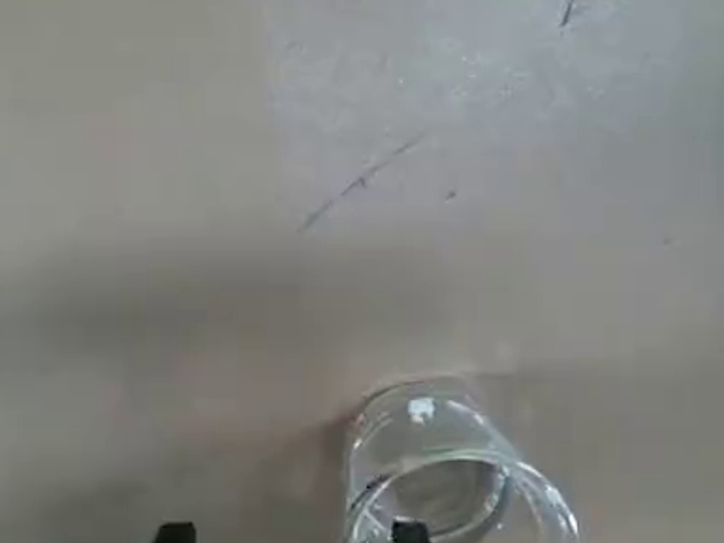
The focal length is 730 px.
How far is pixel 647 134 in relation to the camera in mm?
193

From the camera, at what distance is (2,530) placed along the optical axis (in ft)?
0.67

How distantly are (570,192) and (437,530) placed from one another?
10.1 centimetres

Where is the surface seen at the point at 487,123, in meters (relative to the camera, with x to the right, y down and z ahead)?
(0.033, -0.039, 0.192)

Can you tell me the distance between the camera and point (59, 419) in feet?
0.66

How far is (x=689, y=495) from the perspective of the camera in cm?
20.6

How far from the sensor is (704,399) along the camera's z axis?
0.665 feet

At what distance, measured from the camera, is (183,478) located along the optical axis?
203mm

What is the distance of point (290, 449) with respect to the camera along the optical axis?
203 millimetres

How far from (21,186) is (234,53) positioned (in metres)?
0.07

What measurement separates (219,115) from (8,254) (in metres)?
0.07

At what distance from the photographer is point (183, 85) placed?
19.0 cm

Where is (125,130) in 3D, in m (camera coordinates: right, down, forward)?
(-0.062, -0.037, 0.191)

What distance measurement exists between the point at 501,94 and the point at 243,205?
0.07m

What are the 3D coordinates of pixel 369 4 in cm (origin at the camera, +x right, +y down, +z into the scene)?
(0.2, -6.8, 18.8)

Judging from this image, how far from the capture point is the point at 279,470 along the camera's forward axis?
0.667 ft

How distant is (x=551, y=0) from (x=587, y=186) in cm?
4.8

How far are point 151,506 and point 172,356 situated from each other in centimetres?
4.5
